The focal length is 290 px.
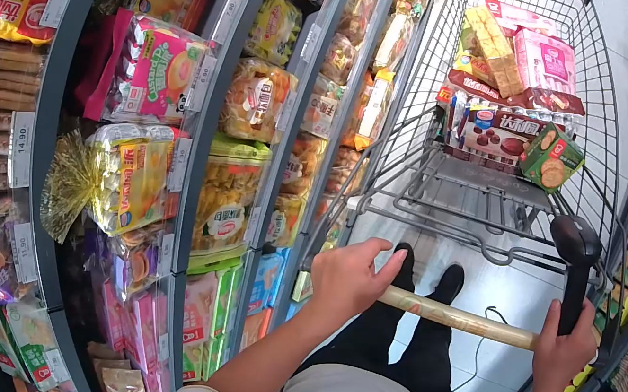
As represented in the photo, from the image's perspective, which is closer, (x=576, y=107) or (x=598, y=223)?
(x=598, y=223)

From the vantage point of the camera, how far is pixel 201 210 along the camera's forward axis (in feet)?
2.013

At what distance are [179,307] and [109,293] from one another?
0.178 meters

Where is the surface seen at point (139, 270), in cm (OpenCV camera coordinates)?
(-33.2, 13.7, 46.7)

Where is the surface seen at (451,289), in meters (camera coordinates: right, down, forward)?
(0.593, 0.409, 1.121)

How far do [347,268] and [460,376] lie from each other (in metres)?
1.297

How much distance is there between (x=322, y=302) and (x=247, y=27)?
18.87 inches

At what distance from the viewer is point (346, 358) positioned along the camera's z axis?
62.0cm

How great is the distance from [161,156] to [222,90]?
0.532 ft

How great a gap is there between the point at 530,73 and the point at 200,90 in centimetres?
70.6

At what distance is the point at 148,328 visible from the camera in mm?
542

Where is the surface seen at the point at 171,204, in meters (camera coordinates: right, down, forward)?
(-0.271, 0.015, 0.508)

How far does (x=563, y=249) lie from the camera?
0.833 feet

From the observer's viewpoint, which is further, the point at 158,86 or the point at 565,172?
the point at 565,172

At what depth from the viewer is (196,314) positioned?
0.714 m

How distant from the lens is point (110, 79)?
321 millimetres

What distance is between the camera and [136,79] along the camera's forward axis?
1.132 ft

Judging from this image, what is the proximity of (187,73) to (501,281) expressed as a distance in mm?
1299

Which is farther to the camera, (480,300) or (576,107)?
(480,300)

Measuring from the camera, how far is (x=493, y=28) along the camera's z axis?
1.600 feet

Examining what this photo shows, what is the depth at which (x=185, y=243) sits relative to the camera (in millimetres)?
549

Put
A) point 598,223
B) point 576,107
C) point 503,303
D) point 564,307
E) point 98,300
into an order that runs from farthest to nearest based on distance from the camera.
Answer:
point 503,303 → point 98,300 → point 576,107 → point 598,223 → point 564,307

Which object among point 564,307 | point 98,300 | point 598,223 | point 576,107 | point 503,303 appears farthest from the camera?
point 503,303
